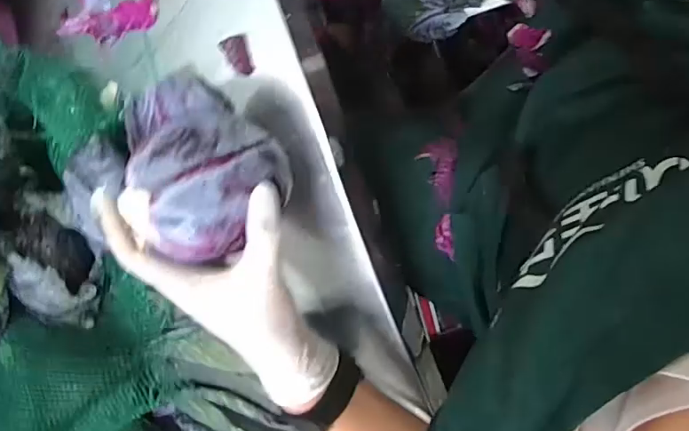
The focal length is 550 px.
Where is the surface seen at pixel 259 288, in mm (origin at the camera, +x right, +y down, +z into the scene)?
(-52, 46, 336)

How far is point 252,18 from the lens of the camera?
383 millimetres

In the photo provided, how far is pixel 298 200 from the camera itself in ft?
1.416

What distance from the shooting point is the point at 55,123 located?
0.428 m

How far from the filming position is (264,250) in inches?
13.07

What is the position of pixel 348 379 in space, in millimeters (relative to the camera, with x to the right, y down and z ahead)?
(1, 118, 379)

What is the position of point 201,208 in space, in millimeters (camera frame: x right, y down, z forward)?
(-84, -2, 316)

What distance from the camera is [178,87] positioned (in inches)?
15.85

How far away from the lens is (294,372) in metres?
0.354

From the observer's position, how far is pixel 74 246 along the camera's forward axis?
477mm

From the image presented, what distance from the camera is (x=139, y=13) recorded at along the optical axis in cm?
40.8

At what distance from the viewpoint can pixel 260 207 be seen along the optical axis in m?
0.331
